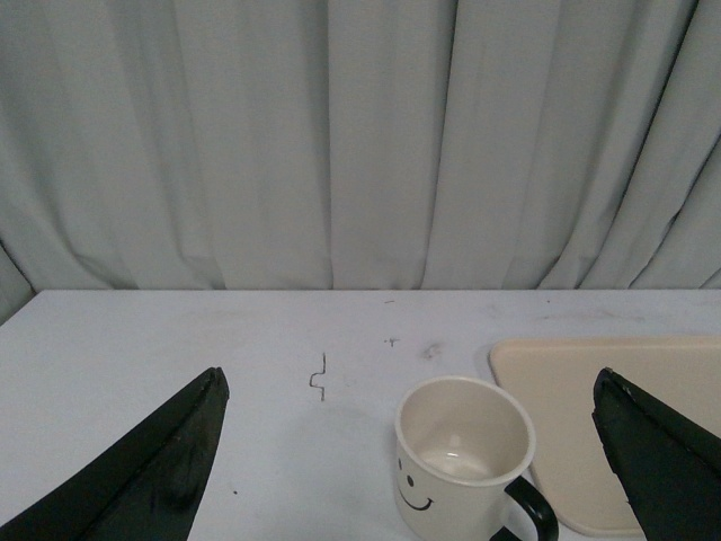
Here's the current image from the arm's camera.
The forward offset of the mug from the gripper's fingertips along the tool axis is 7.2 in.
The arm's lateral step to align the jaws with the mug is 3.1 in right.
